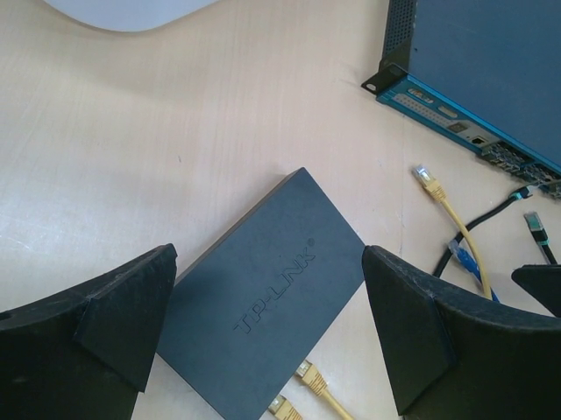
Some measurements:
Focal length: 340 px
Q: how far away is the switch at 263,324 from pixel 547,332
Roughly is fine.
A: Taking depth into account, pixel 547,332 and the switch at 263,324 are 8 inches apart.
Q: Which is the more faraway one, pixel 269,212 or pixel 448,127?
A: Measured from the camera, the farther of pixel 269,212 and pixel 448,127 is pixel 448,127.
Q: Estimate how far from the lens the switch at 263,324 is. Roughly is fine.
A: The switch at 263,324 lies at roughly 9 inches from the camera.
Q: I'm trying to figure out if pixel 126,383 or pixel 301,248 is closer to the camera. Which?
A: From the camera's viewpoint, the closer of pixel 126,383 and pixel 301,248 is pixel 126,383.
Q: Of pixel 256,304 and pixel 547,332, which sits deeper in the scene?
A: In terms of distance to the camera, between pixel 256,304 and pixel 547,332 the larger belongs to pixel 256,304.
